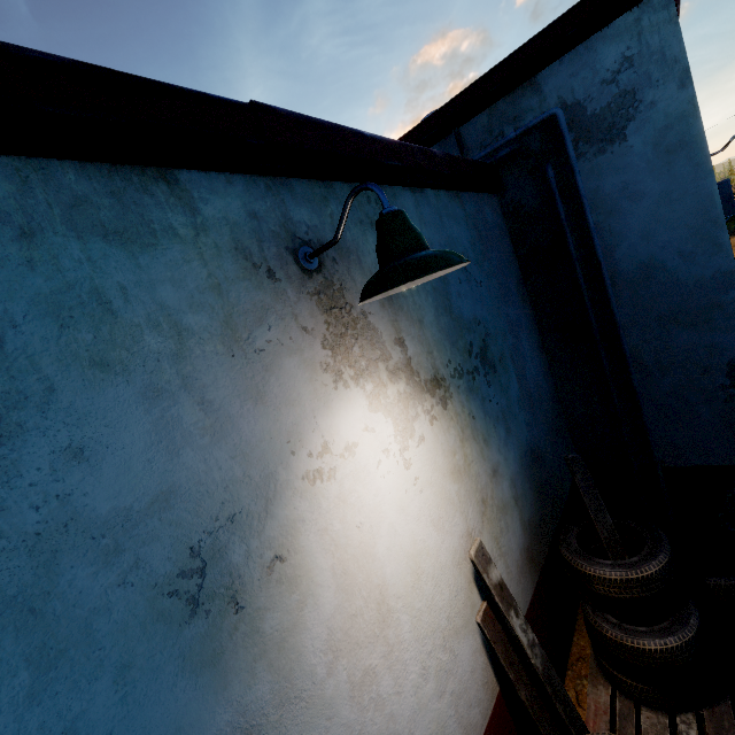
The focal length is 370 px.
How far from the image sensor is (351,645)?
154 cm

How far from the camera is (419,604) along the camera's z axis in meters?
1.88

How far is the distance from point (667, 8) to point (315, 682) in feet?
15.9

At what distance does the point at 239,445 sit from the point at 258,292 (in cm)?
62

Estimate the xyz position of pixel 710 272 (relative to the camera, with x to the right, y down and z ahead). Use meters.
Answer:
(2.91, -0.80, 3.12)

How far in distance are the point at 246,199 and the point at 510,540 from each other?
279 centimetres

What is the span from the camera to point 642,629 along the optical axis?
2361 millimetres

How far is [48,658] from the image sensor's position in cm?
89

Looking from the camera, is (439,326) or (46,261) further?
(439,326)

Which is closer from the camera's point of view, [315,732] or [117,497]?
[117,497]

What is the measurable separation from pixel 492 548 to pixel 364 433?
143cm

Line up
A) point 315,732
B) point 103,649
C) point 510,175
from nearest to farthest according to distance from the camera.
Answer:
1. point 103,649
2. point 315,732
3. point 510,175

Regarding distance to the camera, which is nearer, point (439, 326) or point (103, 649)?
point (103, 649)

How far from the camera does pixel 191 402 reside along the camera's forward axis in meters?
1.25

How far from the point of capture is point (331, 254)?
1.88 metres

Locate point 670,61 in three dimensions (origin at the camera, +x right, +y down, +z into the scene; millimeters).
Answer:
(2364, -2391, 2871)

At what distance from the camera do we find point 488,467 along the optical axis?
2.68 meters

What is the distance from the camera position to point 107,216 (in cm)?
116

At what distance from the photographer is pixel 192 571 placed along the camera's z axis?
1155 mm

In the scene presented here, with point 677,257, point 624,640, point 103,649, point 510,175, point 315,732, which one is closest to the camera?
point 103,649

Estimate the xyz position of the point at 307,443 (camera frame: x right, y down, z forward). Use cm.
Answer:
(-26, 32, 156)

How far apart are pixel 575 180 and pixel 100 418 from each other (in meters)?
3.99

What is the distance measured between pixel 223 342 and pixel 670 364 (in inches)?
158
